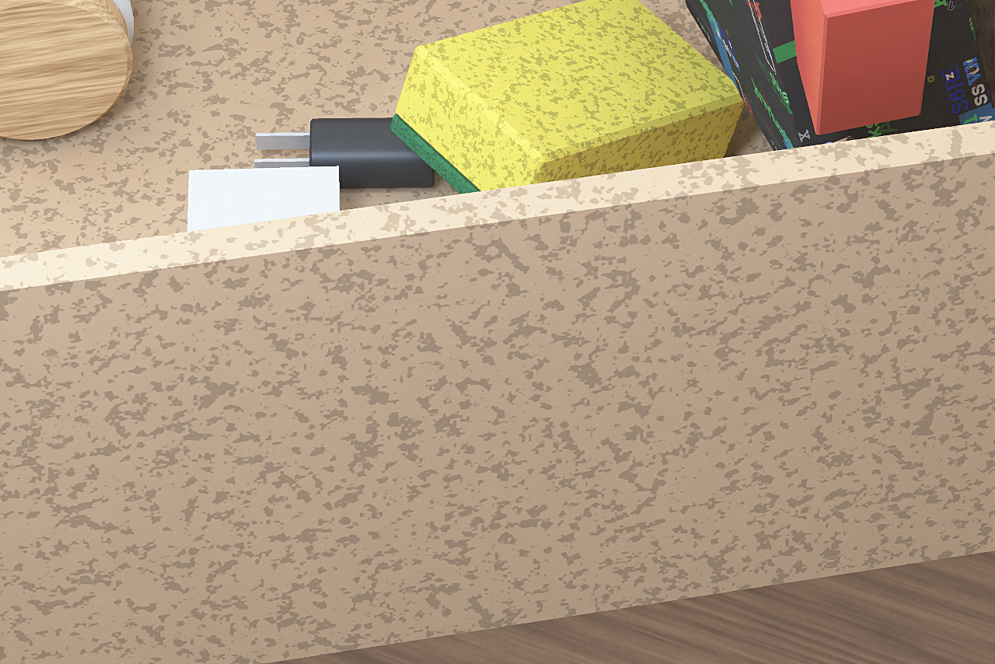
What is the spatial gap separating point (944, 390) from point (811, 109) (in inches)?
3.67

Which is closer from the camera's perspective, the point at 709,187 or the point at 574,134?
the point at 709,187

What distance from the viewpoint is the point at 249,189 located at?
1.175 metres

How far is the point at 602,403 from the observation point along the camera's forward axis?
3.383ft

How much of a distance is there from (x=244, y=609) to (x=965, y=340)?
22.4 cm

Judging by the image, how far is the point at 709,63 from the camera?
121.4cm

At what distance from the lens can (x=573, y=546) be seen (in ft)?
3.522

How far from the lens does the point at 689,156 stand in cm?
120.5

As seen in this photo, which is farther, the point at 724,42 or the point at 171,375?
the point at 724,42

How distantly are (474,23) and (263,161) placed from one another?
110 mm

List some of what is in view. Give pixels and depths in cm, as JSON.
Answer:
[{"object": "sponge", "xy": [563, 99], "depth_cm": 117.2}]

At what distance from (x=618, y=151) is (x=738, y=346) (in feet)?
0.528

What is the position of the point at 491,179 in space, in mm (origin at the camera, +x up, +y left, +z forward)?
(49, 2, 1162)

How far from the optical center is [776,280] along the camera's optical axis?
39.73 inches

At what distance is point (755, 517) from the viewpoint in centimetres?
108.1

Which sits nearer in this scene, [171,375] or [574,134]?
[171,375]

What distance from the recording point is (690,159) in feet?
3.959

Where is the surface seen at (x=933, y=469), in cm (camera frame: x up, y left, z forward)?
(-4.1, -12.9, 108.1)
